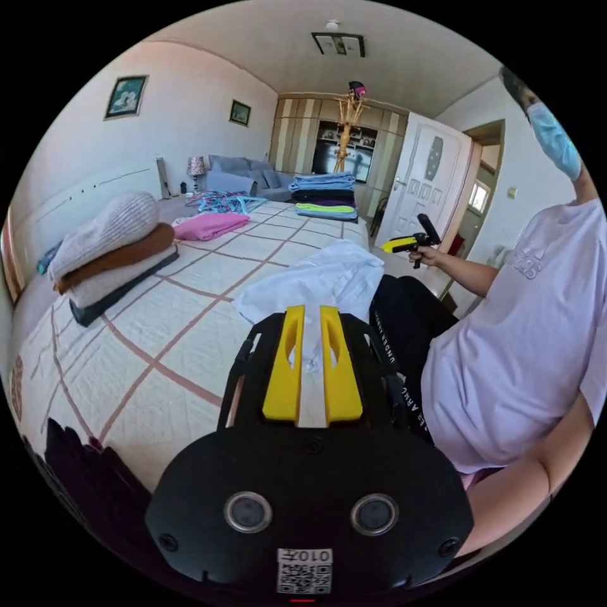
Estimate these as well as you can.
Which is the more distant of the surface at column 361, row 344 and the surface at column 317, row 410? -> surface at column 317, row 410
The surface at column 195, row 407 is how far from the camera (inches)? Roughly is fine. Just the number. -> 7
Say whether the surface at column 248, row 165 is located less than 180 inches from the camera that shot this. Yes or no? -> Yes
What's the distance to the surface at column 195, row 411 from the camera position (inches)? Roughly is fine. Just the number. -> 7
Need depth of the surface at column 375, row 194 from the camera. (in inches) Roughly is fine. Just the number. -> 122
